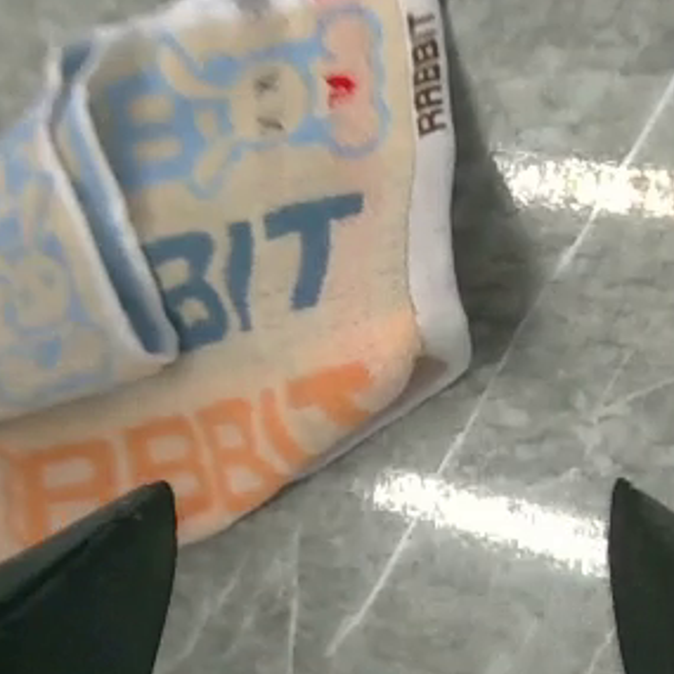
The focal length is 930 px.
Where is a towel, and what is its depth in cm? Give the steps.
Pixel: (183, 284)
Edges: (124, 24), (195, 539)
Span in the image = √((195 − 124)² + (539 − 24)²) = 520 px
Real span ≈ 18.6 cm
Distance from the camera = focal length × real span / span in the image = 930 × 18.6 / 520 = 33.3 cm
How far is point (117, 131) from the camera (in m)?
0.32
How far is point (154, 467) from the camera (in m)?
0.35
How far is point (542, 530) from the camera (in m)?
0.30
